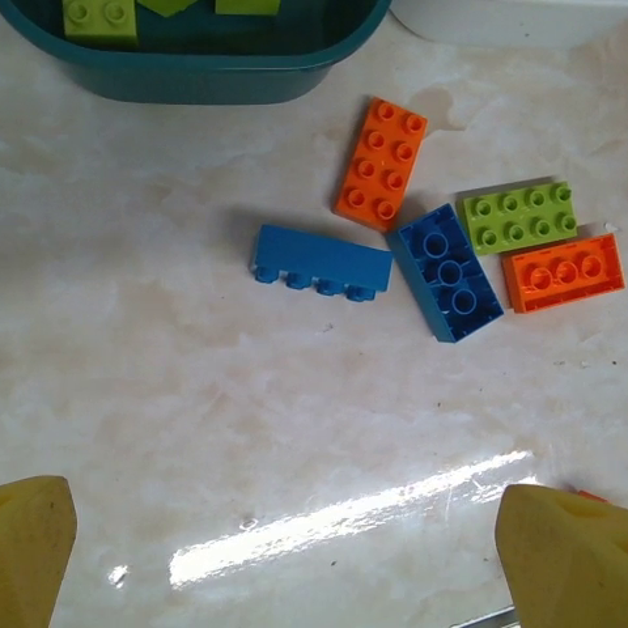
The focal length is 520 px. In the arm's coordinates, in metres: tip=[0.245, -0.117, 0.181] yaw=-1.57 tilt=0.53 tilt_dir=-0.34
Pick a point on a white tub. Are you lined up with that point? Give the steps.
White tub: at (470, 22)
Spot straight below the gripper: (222, 400)
Offset right in the image ≈ 0.118 m
Offset up in the image ≈ 0.189 m
Image right, in the arm's axes = (cos(yaw), sin(yaw)) = (cos(-1.57), sin(-1.57)) = (0.001, -1.000)
Image up, in the arm's axes = (-sin(yaw), cos(yaw)) = (1.000, 0.001)
Move = offset right × image right + offset up × image up = 0.118 × (0.001, -1.000) + 0.189 × (1.000, 0.001) = (0.189, -0.118) m
Goal = tip + move = (0.245, -0.117) + (0.189, -0.118) = (0.434, -0.235) m
Distance to move = √(0.189² + (-0.118)²) = 0.223 m
Lined up (within 0.02 m)? 0.223 ≥ 0.02, so no
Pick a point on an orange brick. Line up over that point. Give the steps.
Orange brick: at (380, 169)
Spot straight below the gripper: (222, 400)
Offset right in the image ≈ 0.079 m
Offset up in the image ≈ 0.119 m
Image right, in the arm's axes = (cos(yaw), sin(yaw)) = (cos(-1.57), sin(-1.57)) = (0.001, -1.000)
Image up, in the arm's axes = (-sin(yaw), cos(yaw)) = (1.000, 0.001)
Move = offset right × image right + offset up × image up = 0.079 × (0.001, -1.000) + 0.119 × (1.000, 0.001) = (0.119, -0.079) m
Goal = tip + move = (0.245, -0.117) + (0.119, -0.079) = (0.364, -0.196) m
Distance to move = √(0.119² + (-0.079)²) = 0.143 m
Already lined up (within 0.02 m)? 0.143 ≥ 0.02, so no
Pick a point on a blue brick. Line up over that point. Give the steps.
Blue brick: at (432, 249)
Spot straight below the gripper: (222, 400)
Offset right in the image ≈ 0.106 m
Offset up in the image ≈ 0.078 m
Image right, in the arm's axes = (cos(yaw), sin(yaw)) = (cos(-1.57), sin(-1.57)) = (0.001, -1.000)
Image up, in the arm's axes = (-sin(yaw), cos(yaw)) = (1.000, 0.001)
Move = offset right × image right + offset up × image up = 0.106 × (0.001, -1.000) + 0.078 × (1.000, 0.001) = (0.078, -0.106) m
Goal = tip + move = (0.245, -0.117) + (0.078, -0.106) = (0.323, -0.223) m
Distance to move = √(0.078² + (-0.106)²) = 0.132 m
Already lined up (within 0.02 m)? 0.132 ≥ 0.02, so no
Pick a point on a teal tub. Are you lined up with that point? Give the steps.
Teal tub: at (196, 58)
Spot straight below the gripper: (222, 400)
Offset right in the image ≈ -0.016 m
Offset up in the image ≈ 0.138 m
Image right, in the arm's axes = (cos(yaw), sin(yaw)) = (cos(-1.57), sin(-1.57)) = (0.001, -1.000)
Image up, in the arm's axes = (-sin(yaw), cos(yaw)) = (1.000, 0.001)
Move = offset right × image right + offset up × image up = -0.016 × (0.001, -1.000) + 0.138 × (1.000, 0.001) = (0.138, 0.016) m
Goal = tip + move = (0.245, -0.117) + (0.138, 0.016) = (0.383, -0.101) m
Distance to move = √(0.138² + 0.016²) = 0.139 m
Lined up (within 0.02 m)? 0.139 ≥ 0.02, so no
